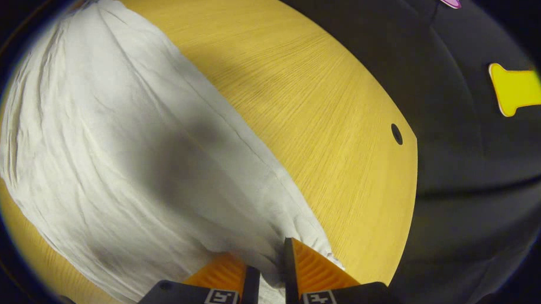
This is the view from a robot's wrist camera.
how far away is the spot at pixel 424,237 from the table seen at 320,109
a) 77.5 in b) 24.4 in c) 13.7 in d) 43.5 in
b)
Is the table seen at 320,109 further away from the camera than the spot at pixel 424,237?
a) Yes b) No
b)
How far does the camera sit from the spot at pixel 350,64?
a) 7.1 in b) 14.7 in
b)
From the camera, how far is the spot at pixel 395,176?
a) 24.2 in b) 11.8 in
b)
